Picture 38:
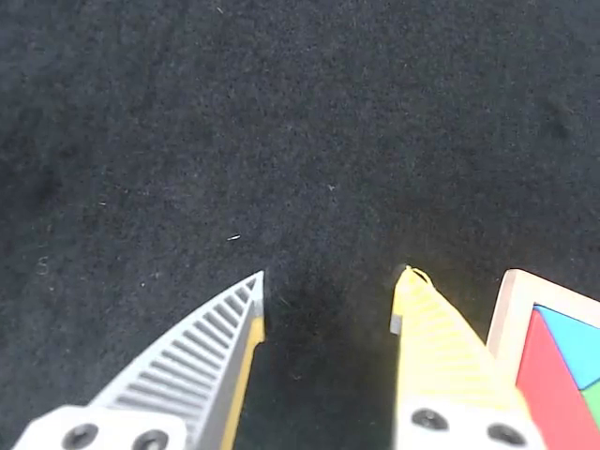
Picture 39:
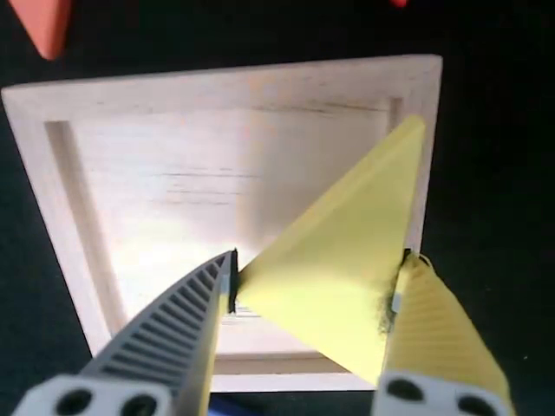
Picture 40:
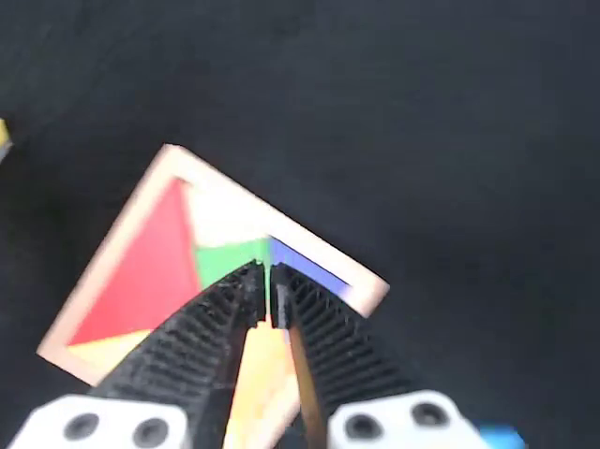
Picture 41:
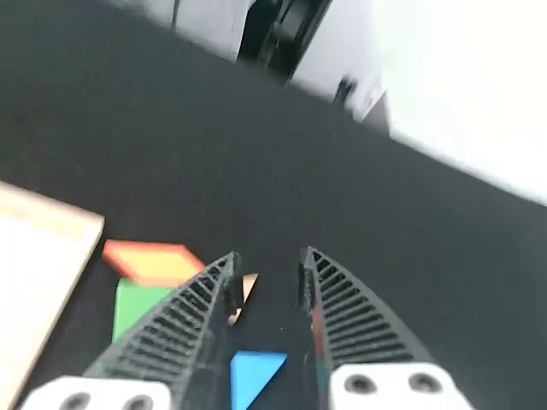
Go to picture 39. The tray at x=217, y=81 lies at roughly 12.1 cm from the camera.
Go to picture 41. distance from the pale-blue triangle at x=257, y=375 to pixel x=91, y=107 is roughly 22.6 cm
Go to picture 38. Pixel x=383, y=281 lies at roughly 16.1 cm from the camera.
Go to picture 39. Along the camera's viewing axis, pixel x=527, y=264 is 14.2 cm out.
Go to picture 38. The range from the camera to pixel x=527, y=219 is 17.7 cm.
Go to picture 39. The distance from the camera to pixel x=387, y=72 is 11.6 cm.
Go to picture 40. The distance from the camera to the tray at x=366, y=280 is 20.6 cm.
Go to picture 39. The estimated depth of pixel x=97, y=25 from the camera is 11.8 cm.
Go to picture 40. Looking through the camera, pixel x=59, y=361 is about 20.6 cm away.
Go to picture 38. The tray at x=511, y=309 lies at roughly 16.4 cm from the camera.
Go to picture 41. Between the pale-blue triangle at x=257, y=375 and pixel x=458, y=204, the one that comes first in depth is the pale-blue triangle at x=257, y=375.
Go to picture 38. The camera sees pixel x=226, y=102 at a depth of 16.5 cm.
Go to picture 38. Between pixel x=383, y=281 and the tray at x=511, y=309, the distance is 5.2 cm.
